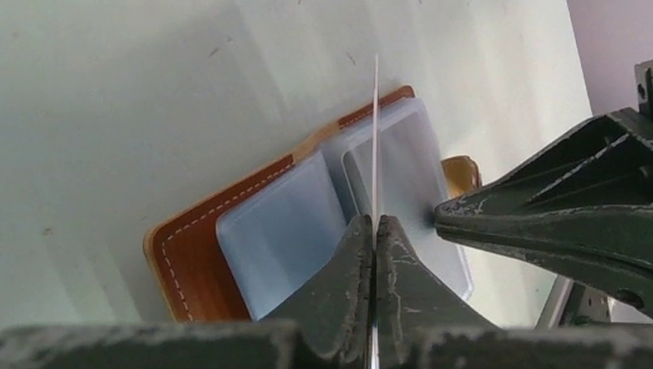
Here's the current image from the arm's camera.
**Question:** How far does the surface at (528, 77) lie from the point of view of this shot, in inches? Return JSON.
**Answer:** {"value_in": 15.3}

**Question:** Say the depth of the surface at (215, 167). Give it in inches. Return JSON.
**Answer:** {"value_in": 6.5}

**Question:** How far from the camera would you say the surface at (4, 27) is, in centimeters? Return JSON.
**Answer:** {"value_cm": 12.5}

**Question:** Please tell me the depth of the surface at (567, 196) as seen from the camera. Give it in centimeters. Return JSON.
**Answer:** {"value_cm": 19.2}

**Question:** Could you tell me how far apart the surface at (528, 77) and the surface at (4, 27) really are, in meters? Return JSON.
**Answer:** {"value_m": 0.348}

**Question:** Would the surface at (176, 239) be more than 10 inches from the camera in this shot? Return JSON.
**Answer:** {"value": false}

